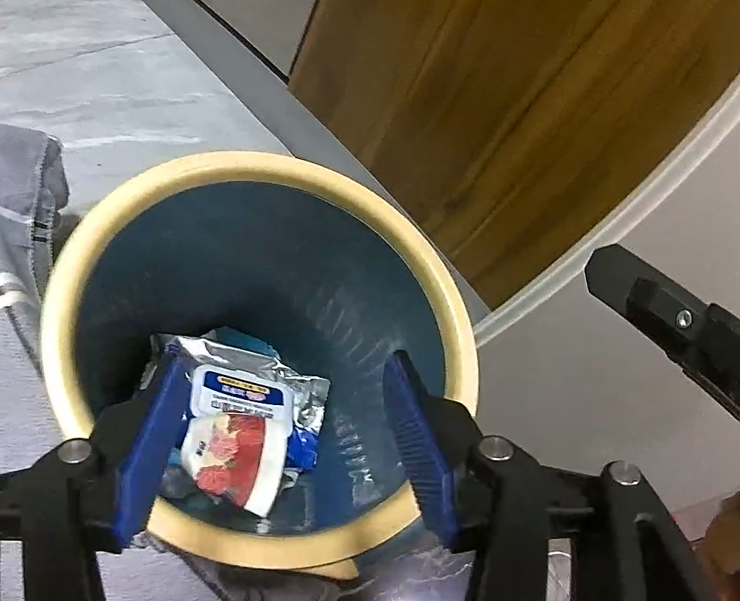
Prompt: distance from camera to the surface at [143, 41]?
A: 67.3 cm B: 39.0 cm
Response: A

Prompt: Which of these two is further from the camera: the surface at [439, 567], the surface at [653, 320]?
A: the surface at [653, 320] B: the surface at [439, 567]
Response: B

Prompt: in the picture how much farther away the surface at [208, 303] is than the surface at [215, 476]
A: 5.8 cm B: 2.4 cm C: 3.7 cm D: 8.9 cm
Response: D

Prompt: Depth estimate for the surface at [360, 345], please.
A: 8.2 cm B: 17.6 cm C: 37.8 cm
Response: C

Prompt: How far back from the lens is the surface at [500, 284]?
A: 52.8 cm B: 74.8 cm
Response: A

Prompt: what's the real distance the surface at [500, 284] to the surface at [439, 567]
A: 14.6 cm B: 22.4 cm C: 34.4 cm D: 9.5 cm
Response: C

